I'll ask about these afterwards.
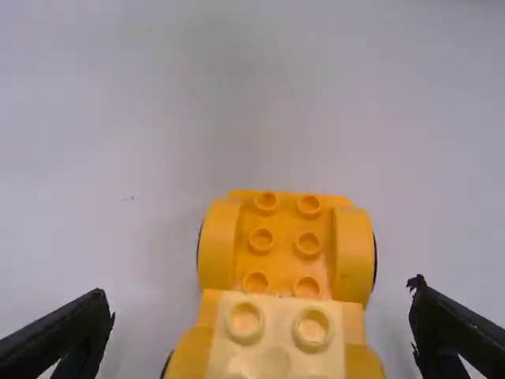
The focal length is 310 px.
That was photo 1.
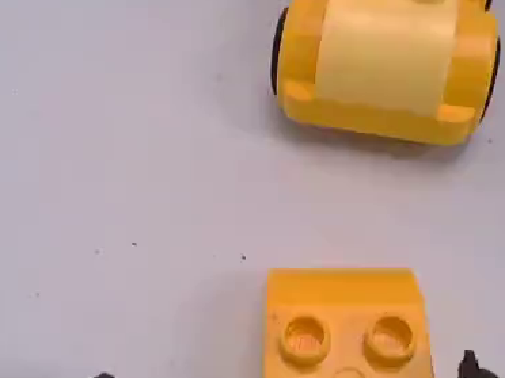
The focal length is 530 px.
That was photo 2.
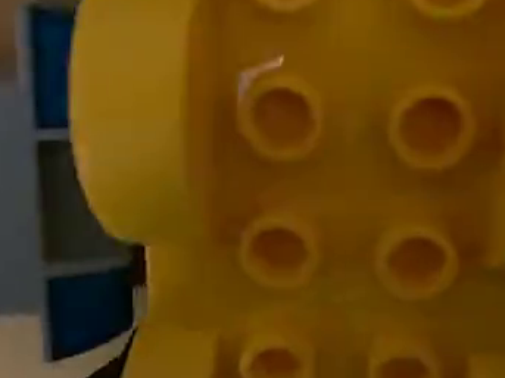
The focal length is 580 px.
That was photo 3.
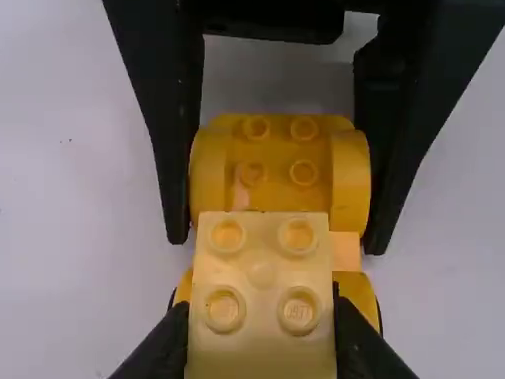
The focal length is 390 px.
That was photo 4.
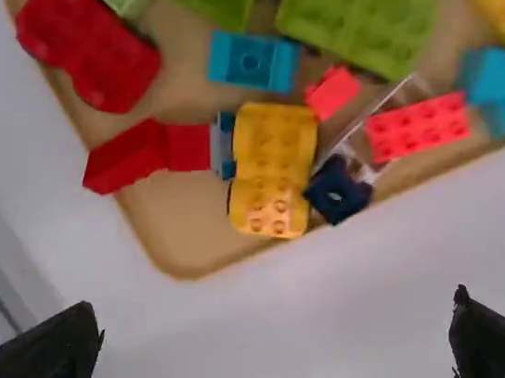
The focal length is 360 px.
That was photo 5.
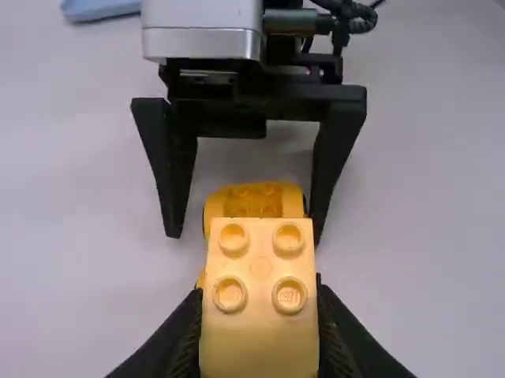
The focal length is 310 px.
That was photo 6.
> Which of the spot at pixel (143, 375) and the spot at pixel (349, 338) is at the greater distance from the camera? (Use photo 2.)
spot at pixel (143, 375)
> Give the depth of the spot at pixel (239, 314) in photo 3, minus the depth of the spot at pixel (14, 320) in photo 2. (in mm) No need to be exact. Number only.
-55
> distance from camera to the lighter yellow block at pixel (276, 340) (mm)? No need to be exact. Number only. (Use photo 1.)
74
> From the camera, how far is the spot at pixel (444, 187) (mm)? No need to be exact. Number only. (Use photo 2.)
143
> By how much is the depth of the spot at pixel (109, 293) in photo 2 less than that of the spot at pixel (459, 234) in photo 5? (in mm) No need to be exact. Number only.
143
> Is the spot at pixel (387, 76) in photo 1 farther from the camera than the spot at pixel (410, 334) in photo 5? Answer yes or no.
No
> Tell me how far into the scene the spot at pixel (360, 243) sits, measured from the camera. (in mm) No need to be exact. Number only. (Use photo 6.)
185
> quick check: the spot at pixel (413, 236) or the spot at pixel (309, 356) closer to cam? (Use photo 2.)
spot at pixel (309, 356)
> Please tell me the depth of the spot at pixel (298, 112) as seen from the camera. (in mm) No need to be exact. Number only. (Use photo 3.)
64
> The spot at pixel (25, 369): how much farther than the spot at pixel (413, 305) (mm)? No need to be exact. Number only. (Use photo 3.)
43
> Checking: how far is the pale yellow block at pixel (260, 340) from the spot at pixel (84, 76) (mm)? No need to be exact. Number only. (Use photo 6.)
343
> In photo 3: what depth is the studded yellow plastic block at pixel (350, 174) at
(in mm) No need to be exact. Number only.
66
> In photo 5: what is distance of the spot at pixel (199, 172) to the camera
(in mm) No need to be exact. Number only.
285
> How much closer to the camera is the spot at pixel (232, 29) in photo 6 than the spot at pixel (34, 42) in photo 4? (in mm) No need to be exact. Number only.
84
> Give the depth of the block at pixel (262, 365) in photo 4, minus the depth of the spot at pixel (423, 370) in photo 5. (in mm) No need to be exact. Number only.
-224
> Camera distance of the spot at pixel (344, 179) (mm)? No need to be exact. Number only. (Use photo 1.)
153
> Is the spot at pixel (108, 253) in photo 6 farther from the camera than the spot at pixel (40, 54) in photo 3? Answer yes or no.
Yes
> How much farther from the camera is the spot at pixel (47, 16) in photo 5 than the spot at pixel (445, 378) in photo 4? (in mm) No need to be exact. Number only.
122
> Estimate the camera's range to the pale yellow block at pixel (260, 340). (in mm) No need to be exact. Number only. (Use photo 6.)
80
